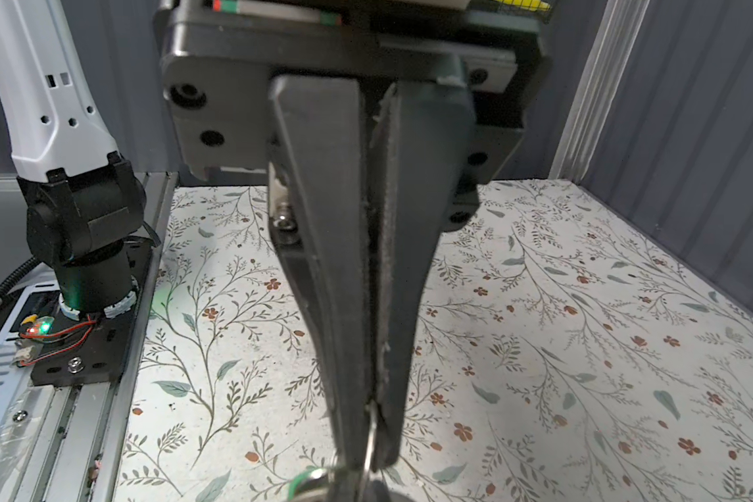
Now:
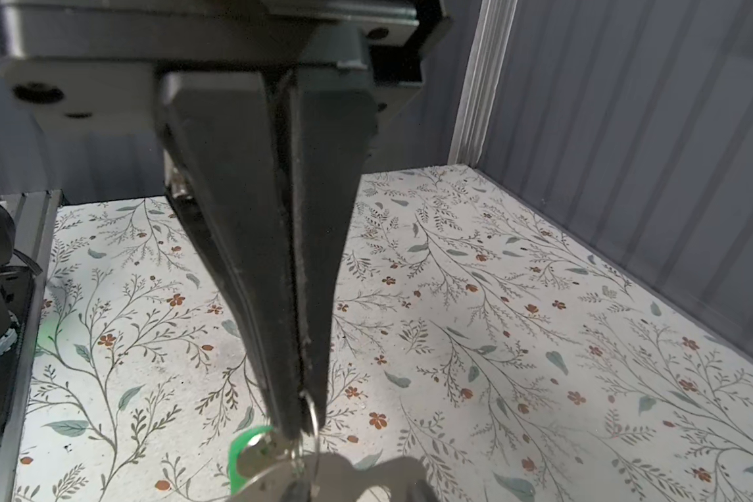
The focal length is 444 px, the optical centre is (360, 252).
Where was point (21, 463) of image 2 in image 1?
[133, 413]
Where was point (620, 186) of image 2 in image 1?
out of view
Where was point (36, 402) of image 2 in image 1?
[148, 361]
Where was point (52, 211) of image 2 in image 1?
[169, 191]
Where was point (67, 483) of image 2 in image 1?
[170, 438]
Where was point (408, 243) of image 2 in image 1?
[502, 256]
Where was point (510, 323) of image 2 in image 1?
[613, 353]
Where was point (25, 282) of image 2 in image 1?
[145, 252]
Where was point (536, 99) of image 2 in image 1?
[658, 114]
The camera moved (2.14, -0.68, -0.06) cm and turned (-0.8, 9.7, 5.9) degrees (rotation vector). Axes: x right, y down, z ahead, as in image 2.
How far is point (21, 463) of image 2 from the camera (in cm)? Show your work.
Match in image 1: (133, 413)
Lens distortion: small, but non-square pixels can throw off triangulation
Depth by eye ≈ 33.0 cm
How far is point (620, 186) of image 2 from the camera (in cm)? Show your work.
Match in image 1: out of view, so can't triangulate
Depth by eye ≈ 66.1 cm
